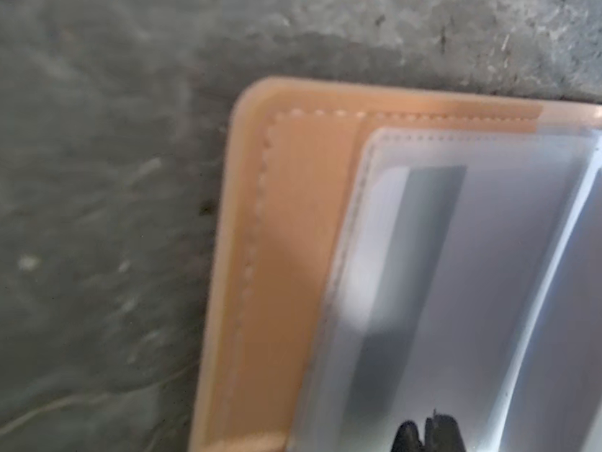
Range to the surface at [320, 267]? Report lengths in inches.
The camera is 2.8 in from the surface at [320, 267].
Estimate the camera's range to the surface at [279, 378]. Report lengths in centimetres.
Looks like 7.9 cm.
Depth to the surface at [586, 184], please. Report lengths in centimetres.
9.5 cm.
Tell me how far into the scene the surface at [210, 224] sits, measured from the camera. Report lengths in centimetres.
6.7 cm from the camera.
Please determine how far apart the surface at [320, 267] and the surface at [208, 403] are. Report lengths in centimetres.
Close to 2.3 cm.
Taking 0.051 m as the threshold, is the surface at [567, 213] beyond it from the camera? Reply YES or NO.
YES.
